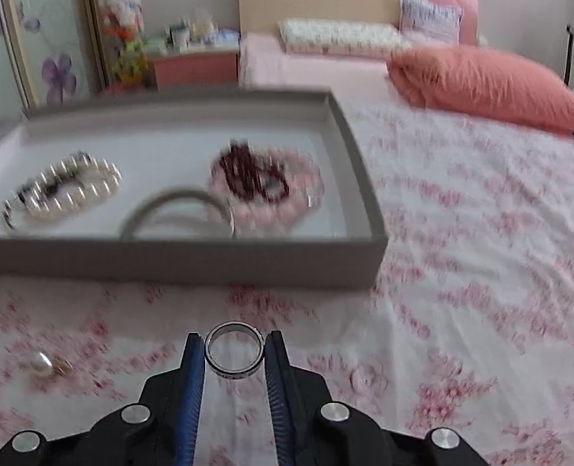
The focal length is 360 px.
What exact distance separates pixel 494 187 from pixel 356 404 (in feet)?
0.757

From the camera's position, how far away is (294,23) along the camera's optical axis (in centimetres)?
171.8

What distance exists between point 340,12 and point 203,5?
0.789m

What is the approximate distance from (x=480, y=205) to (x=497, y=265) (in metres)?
0.064

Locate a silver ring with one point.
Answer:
(235, 349)

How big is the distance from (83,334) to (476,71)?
4.059 feet

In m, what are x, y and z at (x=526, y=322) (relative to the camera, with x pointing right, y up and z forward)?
(0.140, -0.048, 0.173)

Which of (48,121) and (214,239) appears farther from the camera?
(48,121)

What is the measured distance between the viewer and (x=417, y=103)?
1.176 metres

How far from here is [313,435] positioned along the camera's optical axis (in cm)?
6.9

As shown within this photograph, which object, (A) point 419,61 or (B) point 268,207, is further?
(A) point 419,61

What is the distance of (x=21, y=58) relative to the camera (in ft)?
3.533

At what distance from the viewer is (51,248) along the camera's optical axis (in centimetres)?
16.0

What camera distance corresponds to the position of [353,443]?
0.063 metres

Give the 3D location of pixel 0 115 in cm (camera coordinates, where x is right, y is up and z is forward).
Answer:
(-107.5, 48.1, 103.2)

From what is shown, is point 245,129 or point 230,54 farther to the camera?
point 230,54

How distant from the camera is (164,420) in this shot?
0.225 ft

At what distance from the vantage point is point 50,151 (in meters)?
0.293
